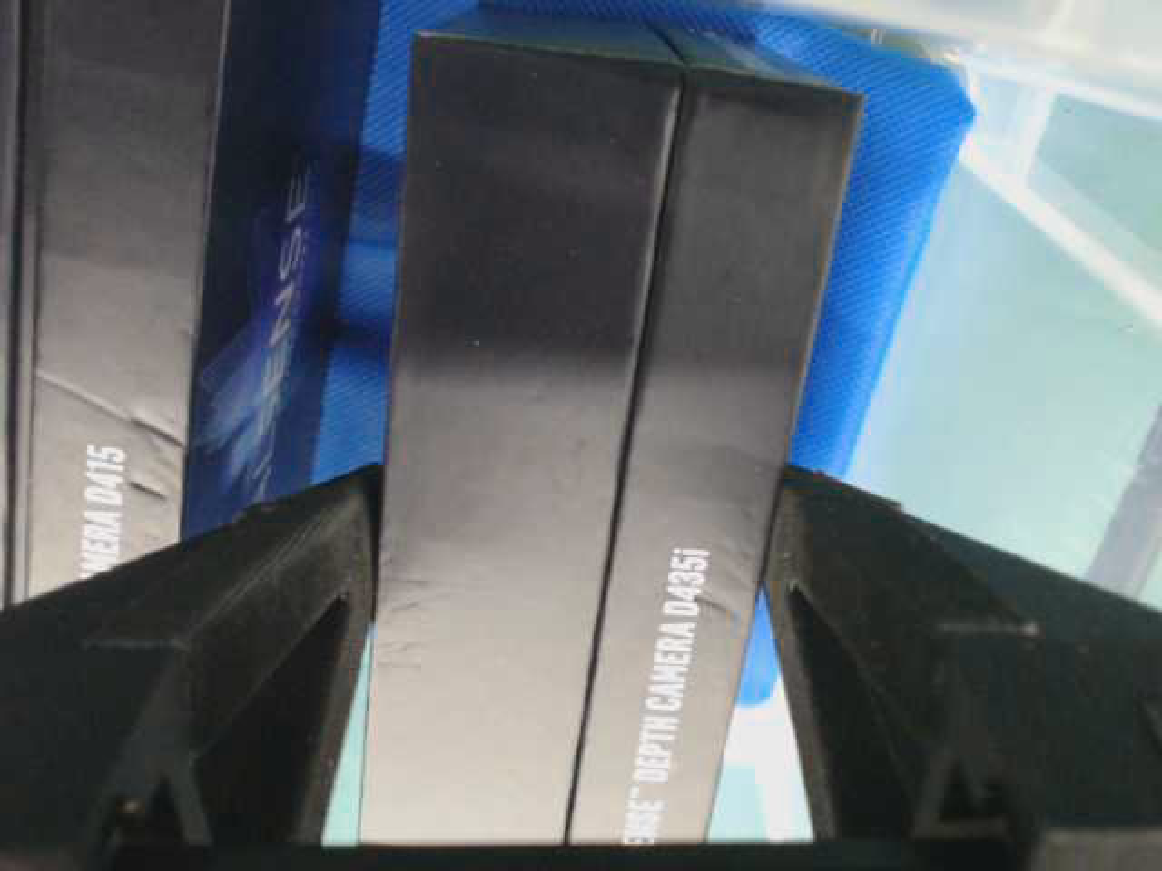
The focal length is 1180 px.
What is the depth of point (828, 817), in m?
0.13
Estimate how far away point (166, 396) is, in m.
0.15
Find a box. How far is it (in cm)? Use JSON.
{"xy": [541, 118], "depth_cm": 12.2}
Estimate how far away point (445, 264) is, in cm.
12.8
